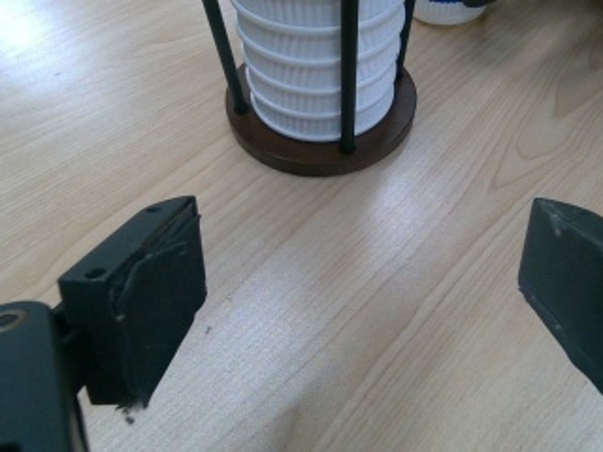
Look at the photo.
> Give me the direct distance from the surface at 21,59 to the surface at 513,194. Answer in cm.
32
> Let me know how far beyond the surface at 396,420 the surface at 289,136 sits along the viewing direction. Answer in cm.
6
> Check whether the distance from the camera to the surface at 132,328 exceeds 10 centimetres. Return a boolean.
false
> Looking at this photo, what's the depth of the surface at 513,194 in cm?
20
> is the surface at 21,59 closer than 43 centimetres to the camera
Return a boolean.
true
> For this image, is the camera closer to the surface at 8,177 or not, when compared with the surface at 270,296? Return a boolean.
false
> If you measured straight from the surface at 289,136 to the surface at 270,296 with a ruler, what would you get in cm?
8
> what's the real distance the surface at 132,328 to the surface at 396,420
Answer in cm.
11
